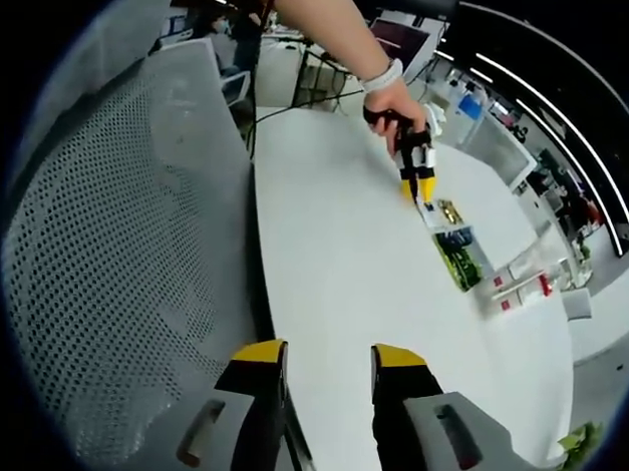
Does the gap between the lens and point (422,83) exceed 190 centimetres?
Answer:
Yes
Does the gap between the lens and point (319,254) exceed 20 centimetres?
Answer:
Yes
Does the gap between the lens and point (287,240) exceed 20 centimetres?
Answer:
Yes
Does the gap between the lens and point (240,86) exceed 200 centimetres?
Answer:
No
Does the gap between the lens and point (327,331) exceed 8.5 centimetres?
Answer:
Yes
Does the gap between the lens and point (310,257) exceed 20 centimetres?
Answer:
Yes
